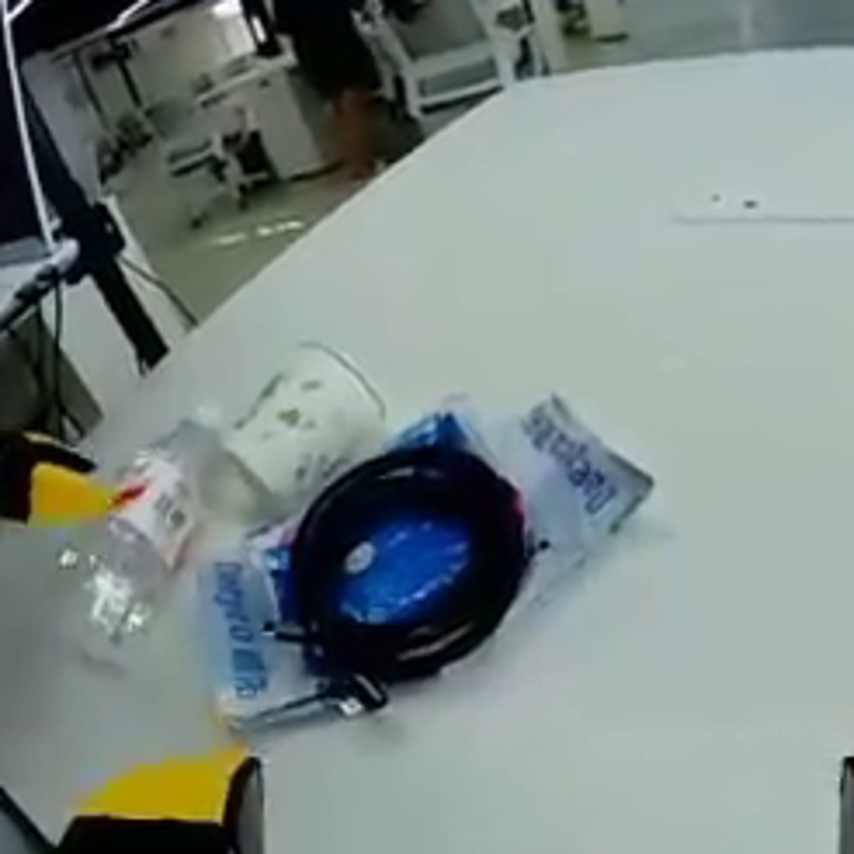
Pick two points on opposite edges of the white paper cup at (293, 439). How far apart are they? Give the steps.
Actual size ~ 8.3 cm
Edges: (253, 480), (358, 375)
Apparent size = sqrt((358 - 253)**2 + (480 - 375)**2) = 148 px
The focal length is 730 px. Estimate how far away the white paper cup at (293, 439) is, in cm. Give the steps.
Distance from the camera = focal length * actual size / apparent size = 730 * 8.3 / 148 = 40.9 cm
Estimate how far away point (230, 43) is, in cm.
456.7
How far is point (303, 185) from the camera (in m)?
4.122
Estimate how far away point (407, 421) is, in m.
0.446
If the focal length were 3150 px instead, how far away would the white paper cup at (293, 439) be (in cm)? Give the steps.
Distance from the camera = focal length * actual size / apparent size = 3150 * 8.3 / 148 = 176.7 cm
